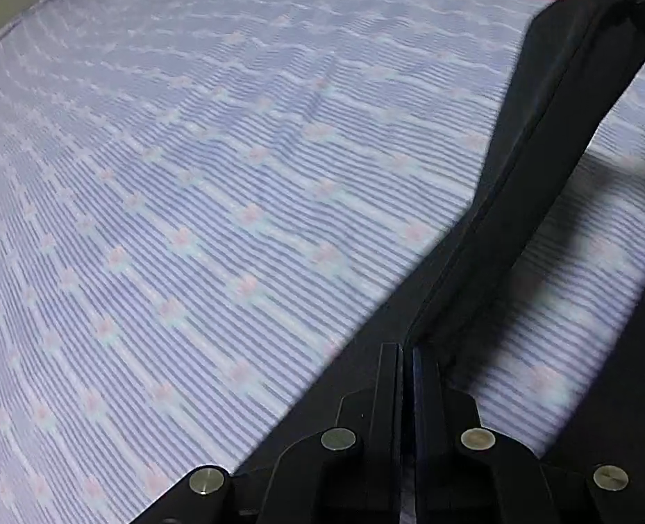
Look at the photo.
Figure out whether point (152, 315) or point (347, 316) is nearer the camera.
Point (347, 316).

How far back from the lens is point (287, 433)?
24.3 cm.

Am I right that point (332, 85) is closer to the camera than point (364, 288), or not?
No.

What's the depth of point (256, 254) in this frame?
31.8 cm.

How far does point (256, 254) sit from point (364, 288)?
8.9 cm.

